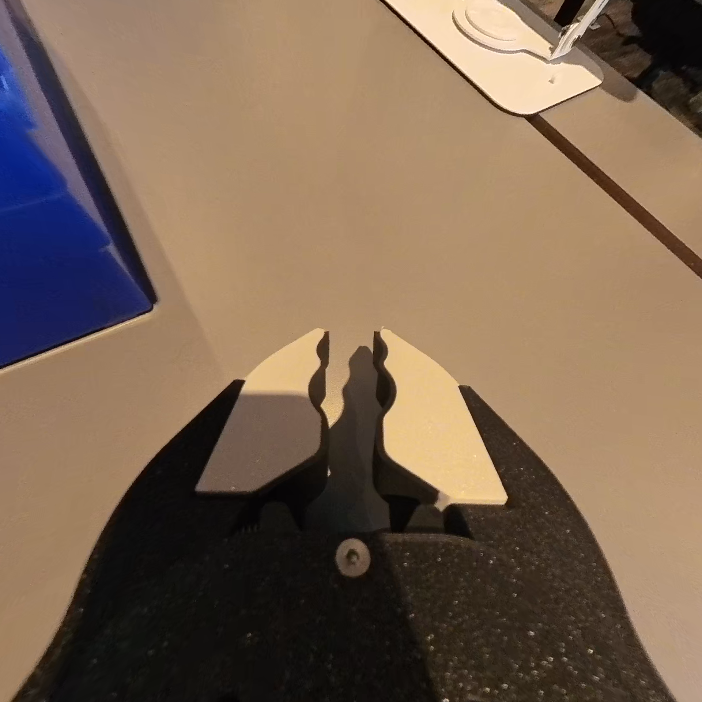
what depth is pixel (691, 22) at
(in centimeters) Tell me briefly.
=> Close to 113.7 cm.
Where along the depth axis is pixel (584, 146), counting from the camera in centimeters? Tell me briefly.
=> Around 27.0 cm.
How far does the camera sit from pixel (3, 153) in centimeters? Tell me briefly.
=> Looks like 7.5 cm.
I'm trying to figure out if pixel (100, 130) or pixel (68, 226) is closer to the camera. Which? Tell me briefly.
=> Pixel (68, 226) is in front.
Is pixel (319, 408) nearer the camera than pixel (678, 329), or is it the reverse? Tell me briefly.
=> Pixel (319, 408) is nearer the lens.
